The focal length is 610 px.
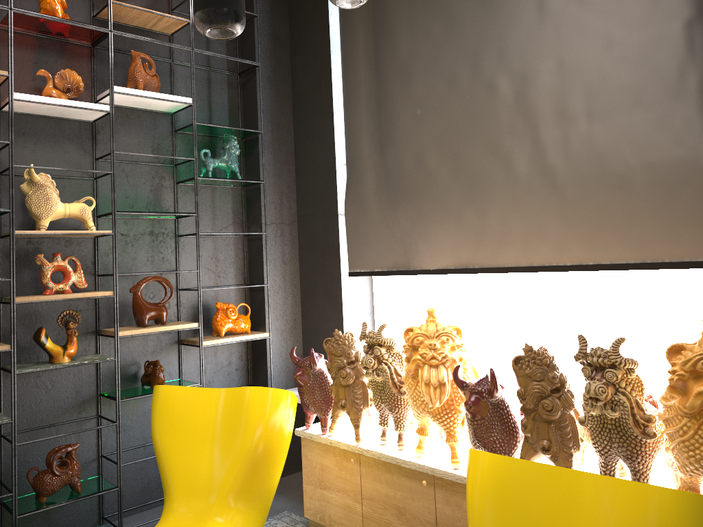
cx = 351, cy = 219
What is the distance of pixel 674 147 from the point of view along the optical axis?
2.43m

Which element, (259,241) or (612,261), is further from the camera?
(259,241)

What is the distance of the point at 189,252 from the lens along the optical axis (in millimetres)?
3882

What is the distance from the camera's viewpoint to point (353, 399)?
2.91m

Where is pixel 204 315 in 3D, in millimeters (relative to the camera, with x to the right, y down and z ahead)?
(-946, 623, 3918)

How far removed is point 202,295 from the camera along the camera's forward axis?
3921mm

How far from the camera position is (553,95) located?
284cm

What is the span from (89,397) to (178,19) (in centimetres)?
226

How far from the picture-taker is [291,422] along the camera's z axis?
8.67 feet

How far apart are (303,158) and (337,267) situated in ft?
2.69

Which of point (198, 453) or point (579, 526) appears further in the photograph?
point (198, 453)

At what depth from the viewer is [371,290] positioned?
4.08m

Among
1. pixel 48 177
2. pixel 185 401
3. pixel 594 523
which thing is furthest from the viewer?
pixel 48 177

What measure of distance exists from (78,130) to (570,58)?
2.67m

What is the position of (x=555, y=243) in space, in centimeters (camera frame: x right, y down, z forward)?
(94, 11, 282)

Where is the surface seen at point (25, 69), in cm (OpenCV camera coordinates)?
(-178, -82, 331)

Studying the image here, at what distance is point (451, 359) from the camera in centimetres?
246

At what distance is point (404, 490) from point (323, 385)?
25.8 inches

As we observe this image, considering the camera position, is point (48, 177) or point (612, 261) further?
point (48, 177)

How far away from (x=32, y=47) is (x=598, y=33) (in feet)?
9.61

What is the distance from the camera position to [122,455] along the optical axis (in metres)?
3.49

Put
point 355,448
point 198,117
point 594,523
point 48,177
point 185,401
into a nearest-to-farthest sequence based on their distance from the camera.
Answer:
point 594,523, point 185,401, point 355,448, point 48,177, point 198,117

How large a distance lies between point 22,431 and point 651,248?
317cm
